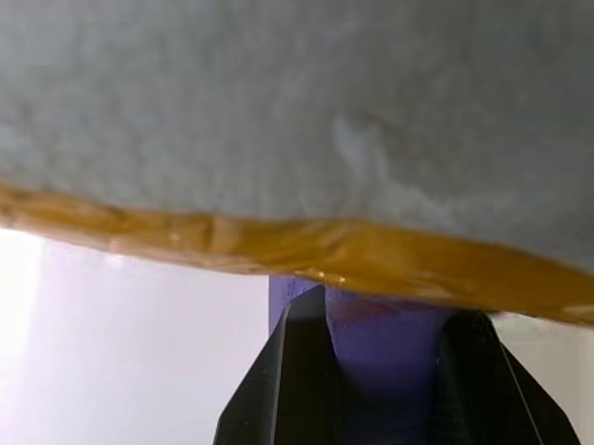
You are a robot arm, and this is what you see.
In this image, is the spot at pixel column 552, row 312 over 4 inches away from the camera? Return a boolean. False
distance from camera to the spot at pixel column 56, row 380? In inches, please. 15.5 inches.
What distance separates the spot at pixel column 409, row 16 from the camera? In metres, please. 0.048 metres.
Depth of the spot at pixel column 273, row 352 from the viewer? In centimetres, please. 7.1 centimetres.
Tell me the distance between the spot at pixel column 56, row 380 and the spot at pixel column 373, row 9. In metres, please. 0.416 metres.
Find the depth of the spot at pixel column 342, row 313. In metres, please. 0.068 metres.
